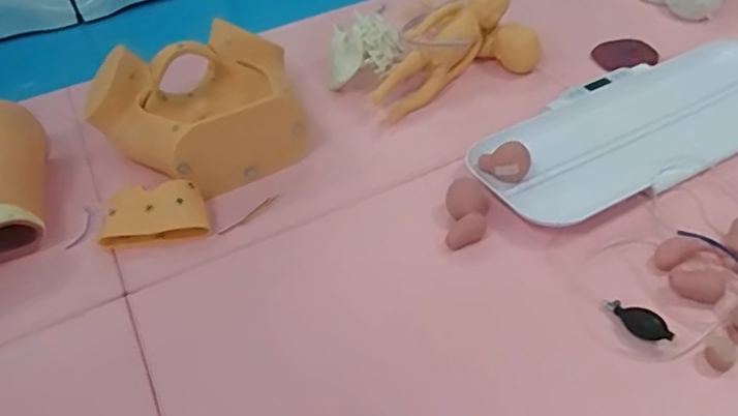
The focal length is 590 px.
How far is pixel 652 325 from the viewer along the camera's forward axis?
2.644 feet

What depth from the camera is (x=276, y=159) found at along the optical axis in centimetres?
113.1

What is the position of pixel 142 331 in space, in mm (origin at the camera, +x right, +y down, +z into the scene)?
(-358, 195, 923)

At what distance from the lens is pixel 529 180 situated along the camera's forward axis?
3.418 feet

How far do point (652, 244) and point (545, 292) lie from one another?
0.197 m

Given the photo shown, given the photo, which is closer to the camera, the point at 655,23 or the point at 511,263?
the point at 511,263

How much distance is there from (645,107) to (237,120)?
0.791 m

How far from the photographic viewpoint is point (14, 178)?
120.6cm

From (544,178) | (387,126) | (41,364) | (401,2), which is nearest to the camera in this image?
(41,364)

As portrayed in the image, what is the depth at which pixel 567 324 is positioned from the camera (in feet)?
2.846

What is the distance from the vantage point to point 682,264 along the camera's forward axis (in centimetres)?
89.5

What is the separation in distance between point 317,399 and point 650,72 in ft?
3.120

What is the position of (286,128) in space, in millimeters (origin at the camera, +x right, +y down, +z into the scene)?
(-156, -151, 1115)

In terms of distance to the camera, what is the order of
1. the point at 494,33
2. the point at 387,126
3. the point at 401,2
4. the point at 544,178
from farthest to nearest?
the point at 401,2
the point at 494,33
the point at 387,126
the point at 544,178

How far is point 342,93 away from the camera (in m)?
1.332

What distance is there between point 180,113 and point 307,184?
0.388 meters

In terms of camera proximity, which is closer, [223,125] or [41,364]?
[41,364]

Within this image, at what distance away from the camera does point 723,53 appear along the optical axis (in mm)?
1272

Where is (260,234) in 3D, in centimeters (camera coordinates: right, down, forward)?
(-19.0, 4.6, 103.1)

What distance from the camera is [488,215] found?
1.020m

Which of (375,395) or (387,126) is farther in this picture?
(387,126)

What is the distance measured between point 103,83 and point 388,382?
81.7 centimetres

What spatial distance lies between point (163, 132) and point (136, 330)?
35.7cm
